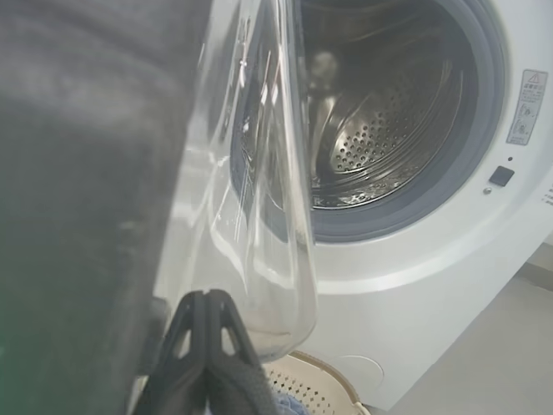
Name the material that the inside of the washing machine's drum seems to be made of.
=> Shiny perforated metal
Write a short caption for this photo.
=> Gripper at an open front-loading washer
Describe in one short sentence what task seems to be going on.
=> A gripper seems to be opening or closing the door of a washing machine, perhaps to do laundry.
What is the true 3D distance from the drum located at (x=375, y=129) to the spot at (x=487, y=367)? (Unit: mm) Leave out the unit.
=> 775
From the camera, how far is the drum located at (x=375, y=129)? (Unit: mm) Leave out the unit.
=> 551
